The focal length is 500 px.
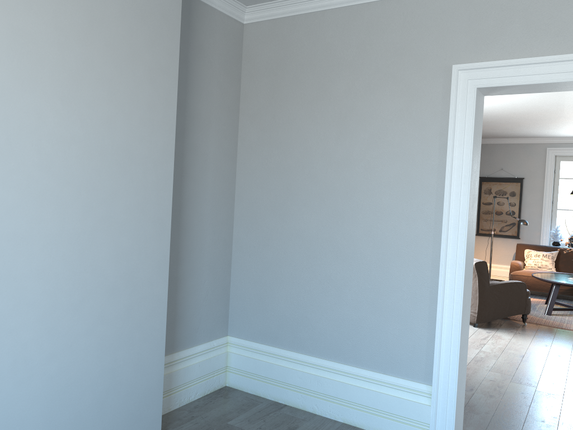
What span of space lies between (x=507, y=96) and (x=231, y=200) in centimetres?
394

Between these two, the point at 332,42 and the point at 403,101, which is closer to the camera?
the point at 403,101

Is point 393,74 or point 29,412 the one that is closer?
point 29,412

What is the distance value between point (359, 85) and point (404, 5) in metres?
0.53

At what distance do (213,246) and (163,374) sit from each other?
1.00m

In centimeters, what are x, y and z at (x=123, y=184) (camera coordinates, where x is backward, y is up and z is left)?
(-246, 14, 81)

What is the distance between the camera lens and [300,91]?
3374 mm

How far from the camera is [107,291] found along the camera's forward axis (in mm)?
2415

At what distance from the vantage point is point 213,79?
3.39 metres

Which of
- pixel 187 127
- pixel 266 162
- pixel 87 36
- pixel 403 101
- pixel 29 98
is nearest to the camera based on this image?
pixel 29 98

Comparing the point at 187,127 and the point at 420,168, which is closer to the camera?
the point at 420,168

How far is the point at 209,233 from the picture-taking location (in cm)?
345

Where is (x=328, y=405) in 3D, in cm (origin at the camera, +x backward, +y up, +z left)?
(-320, -125, -27)

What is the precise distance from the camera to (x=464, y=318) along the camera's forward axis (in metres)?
2.86

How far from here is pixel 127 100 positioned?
244 cm

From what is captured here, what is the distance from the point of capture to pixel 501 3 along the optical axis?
2.70 metres

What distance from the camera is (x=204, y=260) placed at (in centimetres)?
342

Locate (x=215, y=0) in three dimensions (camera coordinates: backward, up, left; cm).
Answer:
(-331, 141, 47)

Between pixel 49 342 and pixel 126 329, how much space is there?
0.42 m

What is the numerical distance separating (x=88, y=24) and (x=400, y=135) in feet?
5.90

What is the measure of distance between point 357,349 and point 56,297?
1813 mm

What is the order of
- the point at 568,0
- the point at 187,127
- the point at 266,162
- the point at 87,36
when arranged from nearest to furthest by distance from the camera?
the point at 87,36, the point at 568,0, the point at 187,127, the point at 266,162

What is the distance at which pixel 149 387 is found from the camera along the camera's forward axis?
2.69m
